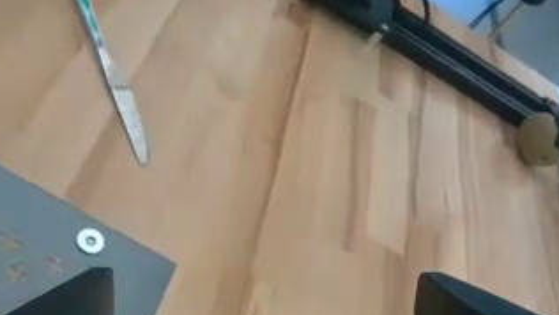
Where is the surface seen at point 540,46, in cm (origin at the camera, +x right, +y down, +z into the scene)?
(153.4, -64.9, 360.4)

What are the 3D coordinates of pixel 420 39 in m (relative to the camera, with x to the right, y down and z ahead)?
(0.170, -0.144, 0.736)

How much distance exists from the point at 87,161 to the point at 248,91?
0.611 ft

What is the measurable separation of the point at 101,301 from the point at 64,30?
40.2 centimetres

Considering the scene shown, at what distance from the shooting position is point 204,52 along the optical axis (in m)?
0.528

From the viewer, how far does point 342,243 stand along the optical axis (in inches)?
18.70

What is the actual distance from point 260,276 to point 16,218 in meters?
0.257

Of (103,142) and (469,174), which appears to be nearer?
(103,142)

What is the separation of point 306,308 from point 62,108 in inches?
9.00

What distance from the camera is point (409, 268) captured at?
50.1cm

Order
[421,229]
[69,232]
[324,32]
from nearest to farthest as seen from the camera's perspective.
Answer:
[69,232]
[421,229]
[324,32]

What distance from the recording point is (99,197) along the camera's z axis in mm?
377

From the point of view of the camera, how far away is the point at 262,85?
54.4 centimetres

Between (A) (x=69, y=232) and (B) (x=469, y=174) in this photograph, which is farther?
(B) (x=469, y=174)

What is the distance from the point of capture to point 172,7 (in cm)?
54.2

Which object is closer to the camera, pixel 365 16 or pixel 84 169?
pixel 84 169

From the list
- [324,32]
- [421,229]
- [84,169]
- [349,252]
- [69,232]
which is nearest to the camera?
[69,232]

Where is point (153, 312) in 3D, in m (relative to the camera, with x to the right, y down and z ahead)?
(-0.040, 0.049, 0.176)

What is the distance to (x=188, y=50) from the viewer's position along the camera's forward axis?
51.8cm

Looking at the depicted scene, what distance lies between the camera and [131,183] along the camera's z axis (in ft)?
1.304

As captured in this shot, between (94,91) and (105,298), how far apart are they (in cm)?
35.9

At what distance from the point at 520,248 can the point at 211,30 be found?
1.259 ft

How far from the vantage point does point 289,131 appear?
20.62 inches
